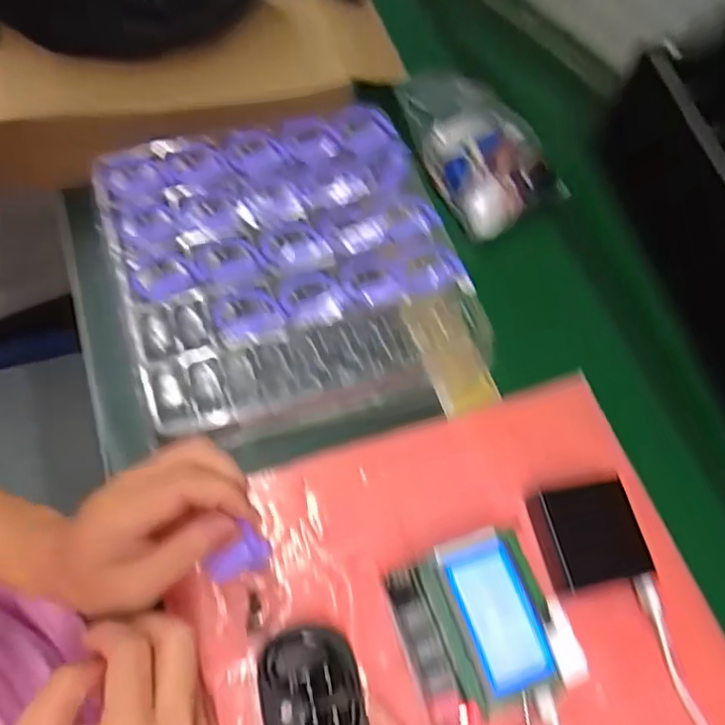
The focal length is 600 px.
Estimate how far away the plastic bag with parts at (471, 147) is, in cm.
57.8
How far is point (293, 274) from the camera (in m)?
0.45
